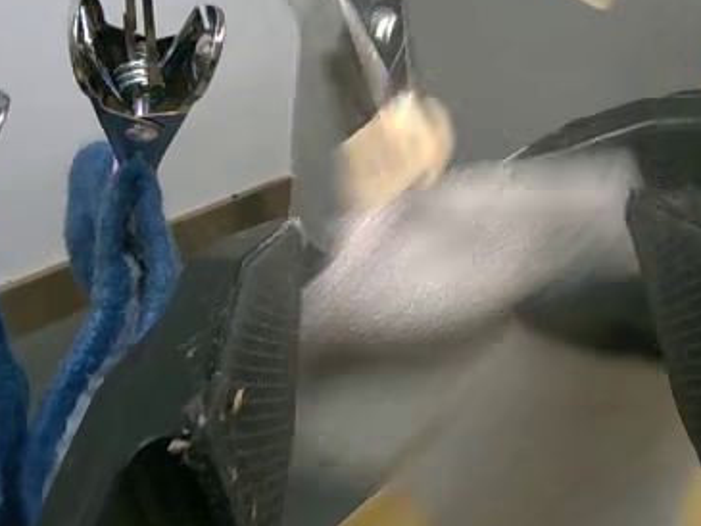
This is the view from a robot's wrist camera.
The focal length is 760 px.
### Judging from the image, how far is point 129,502 from point 239,425 in millimeters?
12mm.

### How far back from point 185,465 is point 287,398 along the optical axis in millimeters?
24mm.

### Say which is more distant from the camera: point 129,502 or point 193,277.
Point 193,277.

